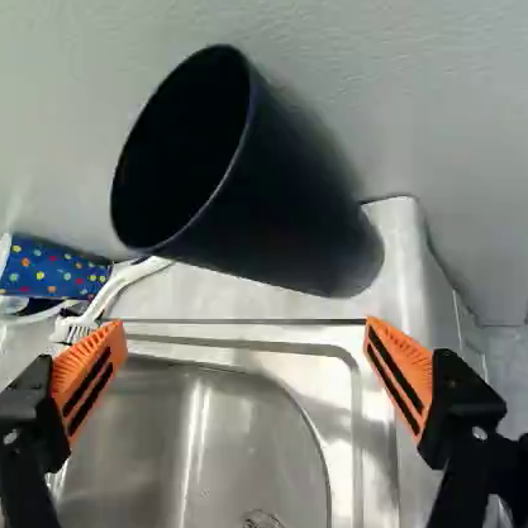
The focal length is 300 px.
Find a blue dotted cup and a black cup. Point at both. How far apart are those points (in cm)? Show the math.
Blue dotted cup: pixel (28, 267), depth ~ 40.4 cm
Black cup: pixel (227, 189), depth ~ 9.3 cm
Difference across the image ~ 28.3 cm
Depth difference = 40.4 - 9.3 = 31.1 cm
Straight-line distance = sqrt(difference across the image**2 + depth difference**2) = sqrt(28.3**2 + 31.1**2) = 42.0 cm
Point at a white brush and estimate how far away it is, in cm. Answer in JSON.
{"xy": [72, 328], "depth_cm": 43.6}
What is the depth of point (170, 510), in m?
0.504
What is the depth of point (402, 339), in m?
0.149
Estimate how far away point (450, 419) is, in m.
0.109
